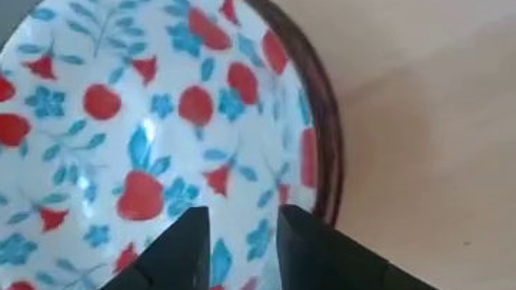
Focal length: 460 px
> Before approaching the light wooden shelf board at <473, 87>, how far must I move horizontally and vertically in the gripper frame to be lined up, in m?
It's 0.081 m right and 0.022 m up.
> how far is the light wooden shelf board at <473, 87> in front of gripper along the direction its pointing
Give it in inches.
Around 2.2 in forward.
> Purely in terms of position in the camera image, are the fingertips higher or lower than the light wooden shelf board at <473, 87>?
The fingertips are lower in the camera image.
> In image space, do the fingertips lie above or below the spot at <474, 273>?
The fingertips appear above the spot at <474, 273> in the picture.
